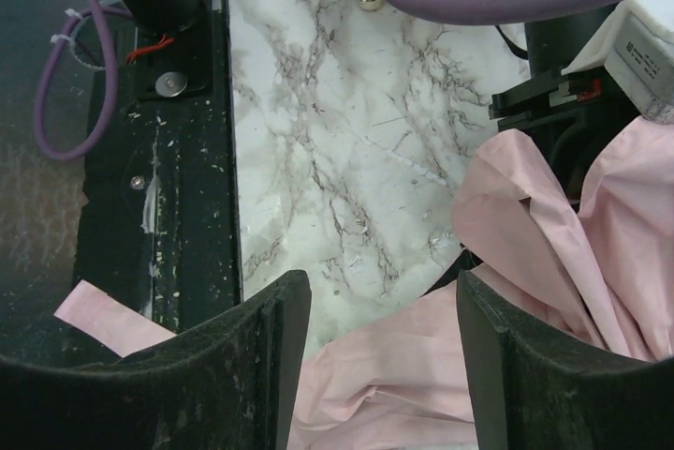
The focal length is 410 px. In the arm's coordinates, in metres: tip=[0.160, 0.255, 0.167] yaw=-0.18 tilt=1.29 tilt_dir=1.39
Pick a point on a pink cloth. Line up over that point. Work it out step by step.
Pink cloth: pixel (670, 252)
Where the gripper would land: (389, 328)
Error right in the picture ≈ 0.128 m
Error up in the picture ≈ 0.019 m
Picture right, in the arm's axes = (cos(yaw), sin(yaw)) = (cos(-0.18), sin(-0.18)) = (0.984, -0.179)
Picture up, in the arm's axes = (-sin(yaw), cos(yaw)) = (0.179, 0.984)
Move = error right × picture right + error up × picture up = 0.128 × (0.984, -0.179) + 0.019 × (0.179, 0.984) = (0.129, -0.004) m
New position = tip + move = (0.160, 0.255) + (0.129, -0.004) = (0.289, 0.251) m
Distance to move = √(0.129² + (-0.004)²) = 0.129 m
Lined up before moving (within 0.02 m)? 0.129 ≥ 0.02, so no
